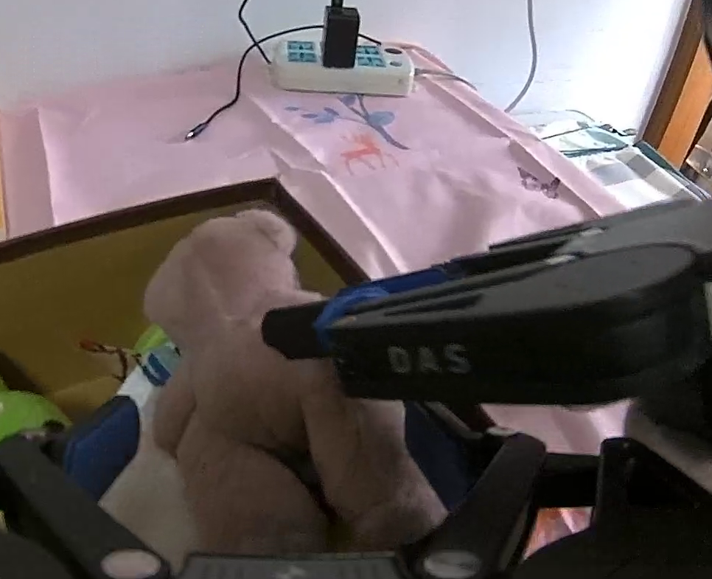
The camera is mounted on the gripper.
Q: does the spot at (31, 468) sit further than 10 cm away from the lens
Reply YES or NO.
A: NO
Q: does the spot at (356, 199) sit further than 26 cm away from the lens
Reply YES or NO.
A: YES
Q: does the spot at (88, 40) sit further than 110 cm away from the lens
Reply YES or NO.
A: NO
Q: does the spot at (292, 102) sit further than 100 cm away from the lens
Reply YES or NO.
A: NO
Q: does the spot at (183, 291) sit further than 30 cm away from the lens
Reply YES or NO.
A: NO
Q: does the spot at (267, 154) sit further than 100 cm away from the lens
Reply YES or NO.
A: NO
